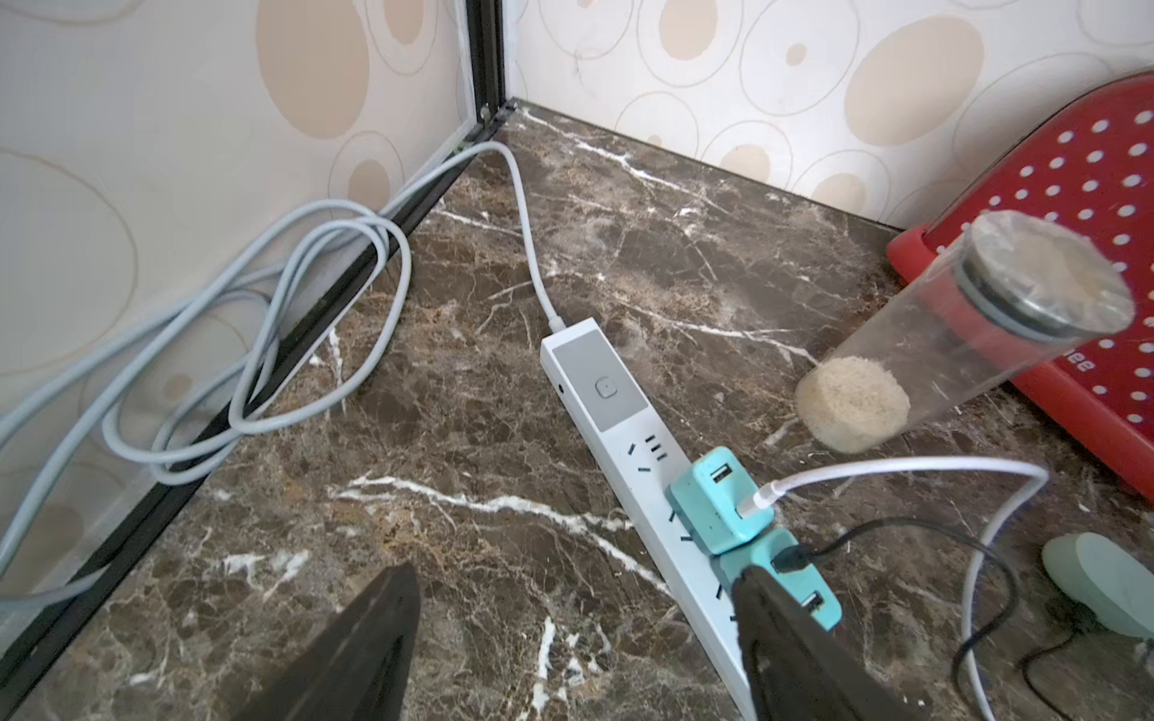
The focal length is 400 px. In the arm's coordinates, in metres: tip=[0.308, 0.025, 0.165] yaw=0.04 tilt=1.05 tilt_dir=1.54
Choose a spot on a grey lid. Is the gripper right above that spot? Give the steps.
Grey lid: at (1049, 277)
Going straight down, the gripper lands at: (538, 617)
Error right in the image ≈ 0.213 m
Error up in the image ≈ 0.115 m
Image right, in the arm's axes = (cos(yaw), sin(yaw)) = (cos(0.04), sin(0.04)) = (0.999, 0.040)
Image up, in the arm's axes = (-sin(yaw), cos(yaw)) = (-0.040, 0.999)
Move = error right * image right + error up * image up = 0.213 * (0.999, 0.040) + 0.115 * (-0.040, 0.999) = (0.208, 0.123) m
New position = tip + move = (0.308, 0.025) + (0.208, 0.123) = (0.516, 0.148) m
Length of the move = sqrt(0.208^2 + 0.123^2) = 0.242 m
Lined up (within 0.02 m)? 0.242 >= 0.02, so no
